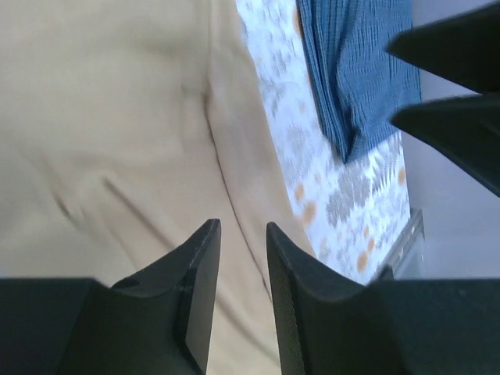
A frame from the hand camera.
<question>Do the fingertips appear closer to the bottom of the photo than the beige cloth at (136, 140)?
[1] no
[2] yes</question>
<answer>[2] yes</answer>
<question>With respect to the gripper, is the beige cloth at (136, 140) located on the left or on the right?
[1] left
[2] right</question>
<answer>[1] left</answer>
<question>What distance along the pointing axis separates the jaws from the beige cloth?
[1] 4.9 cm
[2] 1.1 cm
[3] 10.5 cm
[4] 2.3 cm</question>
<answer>[3] 10.5 cm</answer>
